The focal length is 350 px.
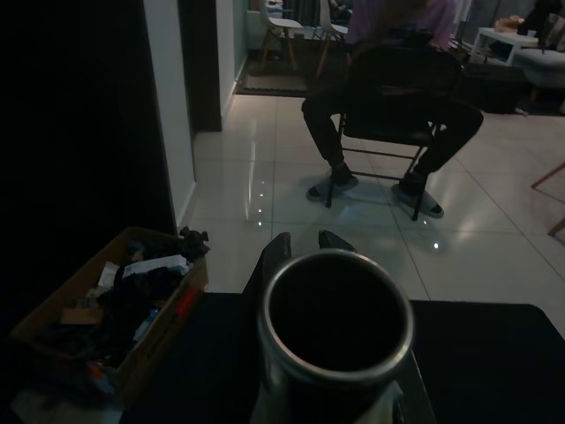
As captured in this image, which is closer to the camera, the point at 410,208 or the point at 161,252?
the point at 161,252

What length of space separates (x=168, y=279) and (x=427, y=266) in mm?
842

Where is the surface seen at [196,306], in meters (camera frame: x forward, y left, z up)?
(0.988, 0.232, -0.263)

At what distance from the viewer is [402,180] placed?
57.48 inches

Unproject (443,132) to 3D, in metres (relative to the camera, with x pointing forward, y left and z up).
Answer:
(1.284, -0.601, 0.295)

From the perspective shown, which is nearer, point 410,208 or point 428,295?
point 428,295

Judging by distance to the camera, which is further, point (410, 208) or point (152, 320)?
point (410, 208)

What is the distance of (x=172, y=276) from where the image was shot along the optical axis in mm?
894

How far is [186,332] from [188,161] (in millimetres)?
650

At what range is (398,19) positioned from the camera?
4.077ft

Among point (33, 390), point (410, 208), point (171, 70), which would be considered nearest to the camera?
point (33, 390)

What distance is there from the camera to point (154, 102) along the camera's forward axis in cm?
92.9

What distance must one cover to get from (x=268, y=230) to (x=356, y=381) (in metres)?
1.24

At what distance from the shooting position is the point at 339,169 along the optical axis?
1.43 meters

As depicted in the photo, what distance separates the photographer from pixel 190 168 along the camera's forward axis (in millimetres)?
1334

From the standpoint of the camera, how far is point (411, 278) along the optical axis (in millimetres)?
1149

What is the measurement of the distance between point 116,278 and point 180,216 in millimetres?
345

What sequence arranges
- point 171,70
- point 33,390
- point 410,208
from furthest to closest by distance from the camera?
1. point 410,208
2. point 171,70
3. point 33,390

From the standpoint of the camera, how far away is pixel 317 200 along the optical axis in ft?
4.84

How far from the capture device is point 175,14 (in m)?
1.10

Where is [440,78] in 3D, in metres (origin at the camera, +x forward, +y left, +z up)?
(1.155, -0.534, 0.444)

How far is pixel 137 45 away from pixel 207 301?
68.9 cm

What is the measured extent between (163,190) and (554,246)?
140.7 cm
